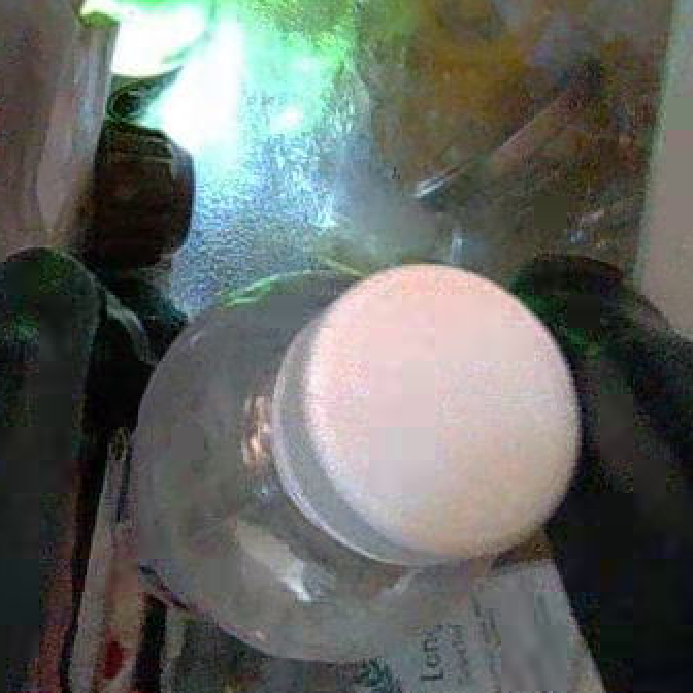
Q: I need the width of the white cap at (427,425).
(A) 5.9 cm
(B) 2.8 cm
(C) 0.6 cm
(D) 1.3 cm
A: B
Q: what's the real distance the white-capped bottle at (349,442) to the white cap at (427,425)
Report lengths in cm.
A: 0.7 cm
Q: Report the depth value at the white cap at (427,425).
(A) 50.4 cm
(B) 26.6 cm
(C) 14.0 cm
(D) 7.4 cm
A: D
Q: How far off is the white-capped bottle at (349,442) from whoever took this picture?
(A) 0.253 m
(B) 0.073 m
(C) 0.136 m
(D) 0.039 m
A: B
